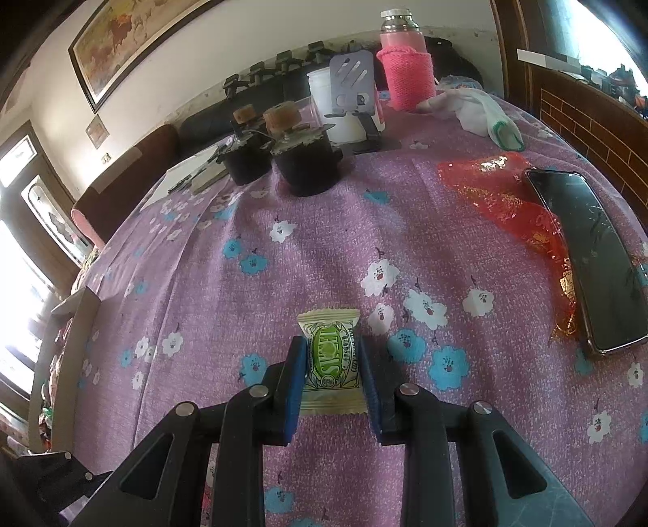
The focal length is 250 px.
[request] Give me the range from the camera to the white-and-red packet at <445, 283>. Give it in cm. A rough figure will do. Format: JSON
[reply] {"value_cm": null}
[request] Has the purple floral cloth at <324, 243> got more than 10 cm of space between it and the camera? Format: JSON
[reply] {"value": true}
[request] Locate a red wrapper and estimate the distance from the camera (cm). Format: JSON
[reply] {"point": [506, 199], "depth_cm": 13}
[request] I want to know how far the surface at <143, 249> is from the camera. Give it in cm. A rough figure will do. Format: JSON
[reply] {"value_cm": 30}
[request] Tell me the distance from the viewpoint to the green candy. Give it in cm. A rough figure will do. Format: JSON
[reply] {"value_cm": 11}
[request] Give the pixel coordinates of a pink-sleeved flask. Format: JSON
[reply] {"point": [405, 69]}
